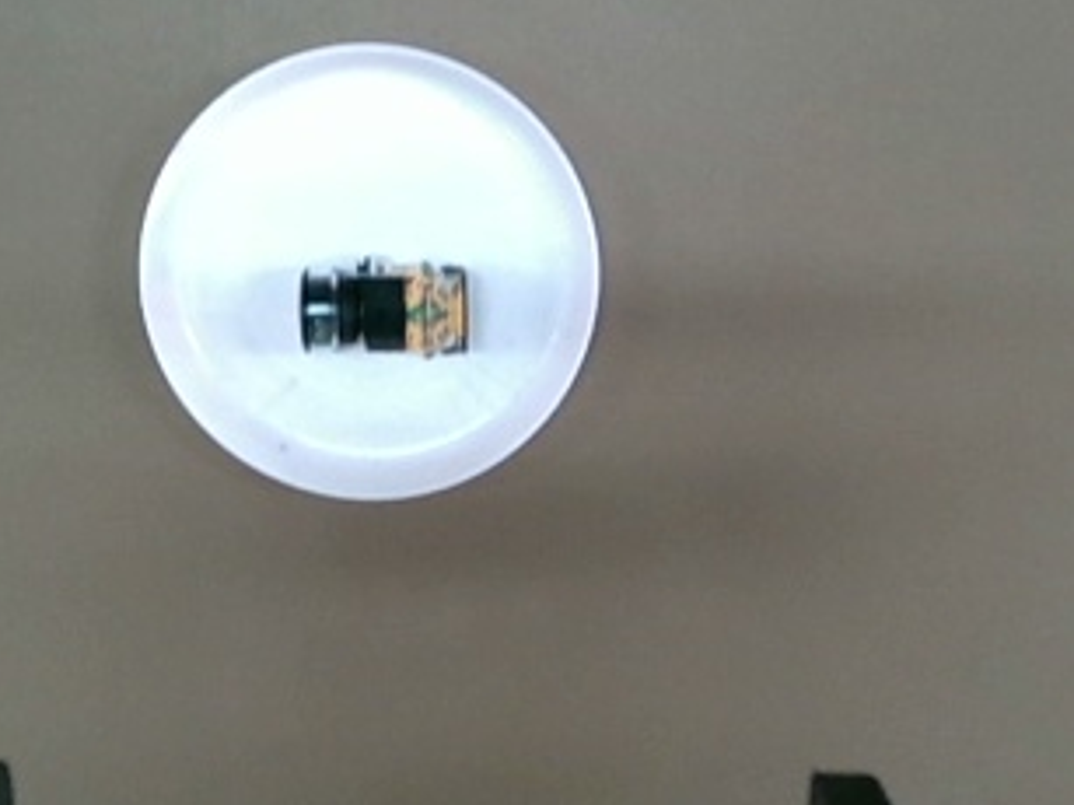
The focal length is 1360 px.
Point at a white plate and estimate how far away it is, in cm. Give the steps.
Pixel: (225, 397)
Edge pixels: (138, 271), (599, 271)
Size in the image = 599 - 138 = 461 px
True size: about 18.7 cm
Distance from the camera = focal length * true size / size in the image = 1360 * 18.7 / 461 = 55.2 cm
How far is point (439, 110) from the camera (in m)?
0.55
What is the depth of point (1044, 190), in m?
0.56
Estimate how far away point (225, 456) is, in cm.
57.5
